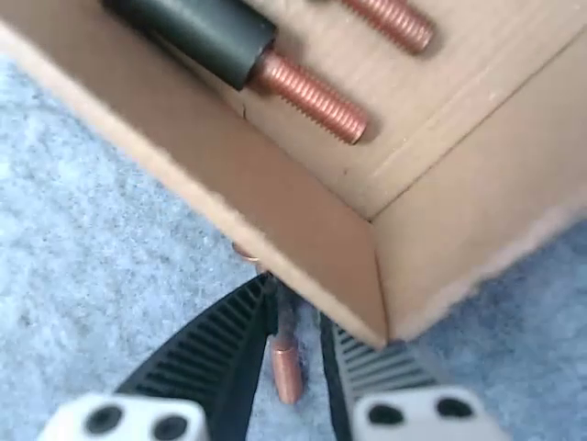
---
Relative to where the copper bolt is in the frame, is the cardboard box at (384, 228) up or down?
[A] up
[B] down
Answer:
[B]
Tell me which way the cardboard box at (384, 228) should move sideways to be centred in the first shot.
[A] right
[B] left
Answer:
[B]
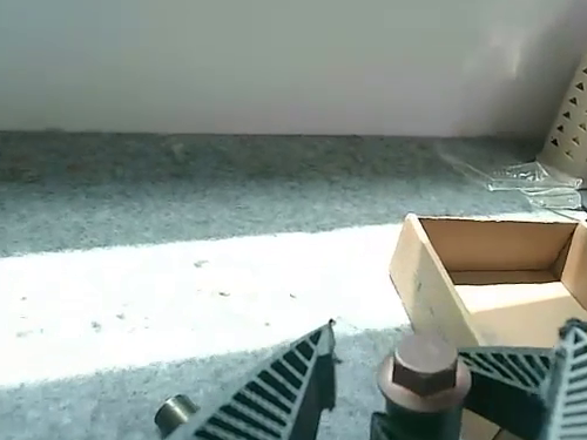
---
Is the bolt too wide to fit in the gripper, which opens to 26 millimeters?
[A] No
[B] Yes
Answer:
[A]
